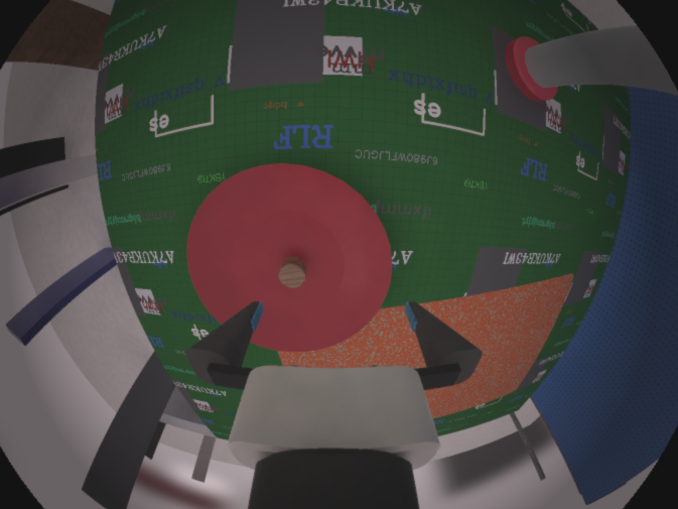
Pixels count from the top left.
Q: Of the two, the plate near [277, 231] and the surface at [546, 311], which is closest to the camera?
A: the plate near [277, 231]
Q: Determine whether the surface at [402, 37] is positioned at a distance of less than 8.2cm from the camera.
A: no
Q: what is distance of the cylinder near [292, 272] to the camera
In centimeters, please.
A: 24.4cm
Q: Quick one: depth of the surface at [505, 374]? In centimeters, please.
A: 41.0cm
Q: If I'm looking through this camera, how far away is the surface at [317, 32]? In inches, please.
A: 6.6in
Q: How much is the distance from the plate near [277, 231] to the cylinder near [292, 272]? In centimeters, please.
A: 4.7cm
